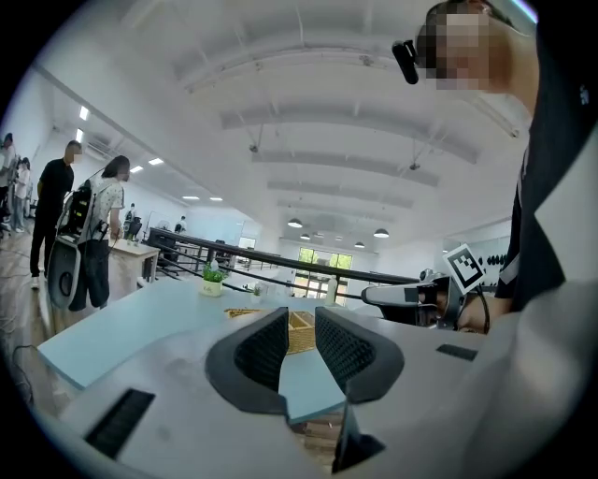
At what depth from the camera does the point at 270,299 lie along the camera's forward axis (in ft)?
2.702

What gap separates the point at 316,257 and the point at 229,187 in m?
4.380

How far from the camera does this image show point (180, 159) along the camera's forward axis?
5.870ft

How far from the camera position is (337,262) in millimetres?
6121

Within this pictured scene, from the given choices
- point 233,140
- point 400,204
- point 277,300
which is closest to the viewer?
point 277,300

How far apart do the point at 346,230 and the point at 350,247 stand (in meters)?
0.810

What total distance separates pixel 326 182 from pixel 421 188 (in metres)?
2.811

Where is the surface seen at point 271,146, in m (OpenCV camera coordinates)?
(-0.720, -2.279, 3.090)

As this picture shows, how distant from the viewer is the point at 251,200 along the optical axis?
4315 mm

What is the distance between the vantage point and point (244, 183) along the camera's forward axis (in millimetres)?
3764

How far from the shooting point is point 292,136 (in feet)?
8.954

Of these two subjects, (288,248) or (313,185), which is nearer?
(313,185)

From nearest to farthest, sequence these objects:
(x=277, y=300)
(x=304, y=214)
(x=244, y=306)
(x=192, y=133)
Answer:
(x=244, y=306)
(x=277, y=300)
(x=192, y=133)
(x=304, y=214)

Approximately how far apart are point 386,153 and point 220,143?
365.7cm

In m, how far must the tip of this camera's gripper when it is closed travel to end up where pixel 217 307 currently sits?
0.629

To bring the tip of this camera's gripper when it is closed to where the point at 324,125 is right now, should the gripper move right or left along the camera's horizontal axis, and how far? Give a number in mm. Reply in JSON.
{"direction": "right", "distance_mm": 456}

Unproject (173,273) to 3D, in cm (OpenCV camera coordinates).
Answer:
(-273.9, 74.6, 240.1)

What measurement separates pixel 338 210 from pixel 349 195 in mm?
1004

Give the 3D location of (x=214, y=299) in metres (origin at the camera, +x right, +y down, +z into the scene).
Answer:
(-0.426, 0.301, 0.607)

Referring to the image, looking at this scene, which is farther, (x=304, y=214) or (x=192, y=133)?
(x=304, y=214)

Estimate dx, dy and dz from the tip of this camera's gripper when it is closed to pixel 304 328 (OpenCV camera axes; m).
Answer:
(0.002, 0.218, 0.276)

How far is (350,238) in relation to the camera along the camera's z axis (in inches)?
242.12

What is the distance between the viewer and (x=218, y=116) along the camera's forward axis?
211.7cm

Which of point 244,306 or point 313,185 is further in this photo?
point 313,185

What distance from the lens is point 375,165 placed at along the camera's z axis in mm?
3093

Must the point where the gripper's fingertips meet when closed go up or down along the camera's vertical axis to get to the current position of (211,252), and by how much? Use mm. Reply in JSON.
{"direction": "down", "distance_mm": 96}

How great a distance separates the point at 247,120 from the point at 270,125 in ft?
1.605
